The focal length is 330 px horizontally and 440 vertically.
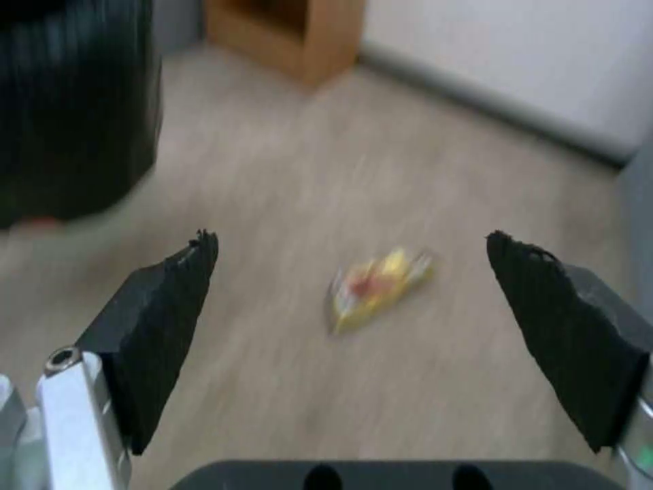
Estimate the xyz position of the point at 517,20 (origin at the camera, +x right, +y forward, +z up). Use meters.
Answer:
(0.522, 0.898, 0.464)

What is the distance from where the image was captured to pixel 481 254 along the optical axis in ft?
1.94

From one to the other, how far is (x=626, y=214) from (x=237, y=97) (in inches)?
36.27

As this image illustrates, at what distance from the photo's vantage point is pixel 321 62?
3.112ft

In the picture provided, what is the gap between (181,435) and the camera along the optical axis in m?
0.35

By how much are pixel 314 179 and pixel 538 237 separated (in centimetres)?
44.8

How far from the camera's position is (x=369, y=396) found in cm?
40.2

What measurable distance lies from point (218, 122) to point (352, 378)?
544 mm

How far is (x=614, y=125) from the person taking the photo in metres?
0.88

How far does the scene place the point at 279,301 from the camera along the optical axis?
18.53 inches

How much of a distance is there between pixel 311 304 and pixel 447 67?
33.48 inches

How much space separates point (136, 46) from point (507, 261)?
294 millimetres

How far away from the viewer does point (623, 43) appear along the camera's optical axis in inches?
31.76

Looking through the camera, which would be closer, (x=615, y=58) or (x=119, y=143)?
(x=119, y=143)

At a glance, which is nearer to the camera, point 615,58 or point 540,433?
point 540,433

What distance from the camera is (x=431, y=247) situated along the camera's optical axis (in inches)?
22.96

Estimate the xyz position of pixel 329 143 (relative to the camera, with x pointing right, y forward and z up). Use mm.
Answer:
(7, 748, 174)

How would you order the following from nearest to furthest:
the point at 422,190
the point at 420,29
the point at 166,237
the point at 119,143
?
the point at 119,143 → the point at 166,237 → the point at 422,190 → the point at 420,29

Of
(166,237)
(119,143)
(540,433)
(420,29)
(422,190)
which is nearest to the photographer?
(119,143)

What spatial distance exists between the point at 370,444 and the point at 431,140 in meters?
0.61

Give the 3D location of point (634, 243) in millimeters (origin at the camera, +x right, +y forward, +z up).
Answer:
(618, 659, 6)

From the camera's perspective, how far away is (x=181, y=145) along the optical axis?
0.67 meters

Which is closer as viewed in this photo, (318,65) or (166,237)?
(166,237)
